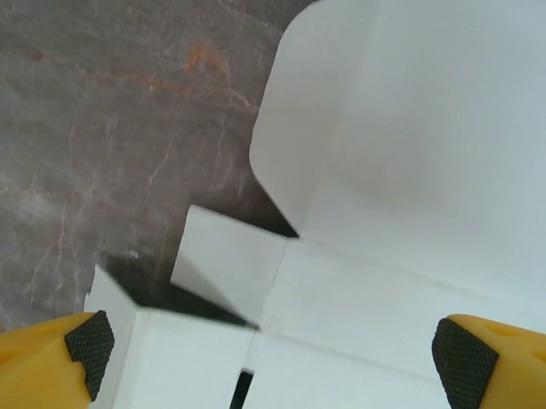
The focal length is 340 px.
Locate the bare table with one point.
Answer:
(112, 128)

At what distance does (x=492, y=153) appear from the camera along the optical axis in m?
0.147

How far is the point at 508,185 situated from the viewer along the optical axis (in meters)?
0.149

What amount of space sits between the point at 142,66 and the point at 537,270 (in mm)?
201

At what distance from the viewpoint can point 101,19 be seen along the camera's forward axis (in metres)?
0.139

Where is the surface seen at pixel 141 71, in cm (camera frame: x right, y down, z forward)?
(-5.4, -5.7, 14.2)

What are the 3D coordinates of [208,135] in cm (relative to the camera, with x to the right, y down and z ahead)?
(-2.6, -3.0, 14.6)

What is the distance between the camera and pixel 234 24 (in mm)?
140

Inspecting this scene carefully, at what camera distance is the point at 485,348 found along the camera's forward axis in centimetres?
7.3

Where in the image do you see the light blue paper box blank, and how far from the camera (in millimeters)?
[410, 171], 148 millimeters

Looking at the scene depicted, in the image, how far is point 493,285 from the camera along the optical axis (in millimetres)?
156

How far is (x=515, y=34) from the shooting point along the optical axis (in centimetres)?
14.0

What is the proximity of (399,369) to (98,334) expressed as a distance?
13.9 cm

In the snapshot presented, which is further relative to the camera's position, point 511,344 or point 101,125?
point 101,125

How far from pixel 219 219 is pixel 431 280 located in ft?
0.335

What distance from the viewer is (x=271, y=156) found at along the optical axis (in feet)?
0.484

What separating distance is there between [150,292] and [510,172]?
0.566 feet
